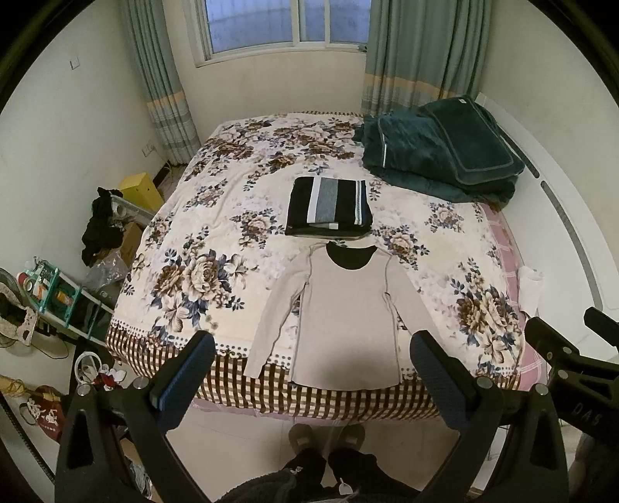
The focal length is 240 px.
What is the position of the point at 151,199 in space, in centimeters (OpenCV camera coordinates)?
(-112.8, -44.9, 137.8)

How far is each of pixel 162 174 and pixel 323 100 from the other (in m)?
1.503

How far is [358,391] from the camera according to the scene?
20.29 inches

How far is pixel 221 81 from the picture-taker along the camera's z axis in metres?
1.230

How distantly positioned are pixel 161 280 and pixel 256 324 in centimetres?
38.5

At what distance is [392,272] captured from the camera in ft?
2.257

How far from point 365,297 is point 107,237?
143.9 cm

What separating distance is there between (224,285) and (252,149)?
0.732 meters

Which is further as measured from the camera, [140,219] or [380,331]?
[140,219]

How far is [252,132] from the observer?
115.3cm

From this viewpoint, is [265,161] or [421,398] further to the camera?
[265,161]

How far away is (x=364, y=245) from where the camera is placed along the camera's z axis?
2.443 ft

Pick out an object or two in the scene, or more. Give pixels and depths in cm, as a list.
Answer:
- beige long-sleeved shirt [344, 313]: 62.2 cm
- dark green folded blanket [440, 151]: 78.0 cm
- floral bed [217, 240]: 76.2 cm

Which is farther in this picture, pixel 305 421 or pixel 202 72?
pixel 202 72

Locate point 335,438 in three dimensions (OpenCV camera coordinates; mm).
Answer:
(102, 701, 750)

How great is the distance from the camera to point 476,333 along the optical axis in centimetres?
56.5

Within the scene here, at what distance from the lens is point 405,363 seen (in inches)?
21.51

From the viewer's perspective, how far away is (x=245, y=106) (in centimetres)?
141.0
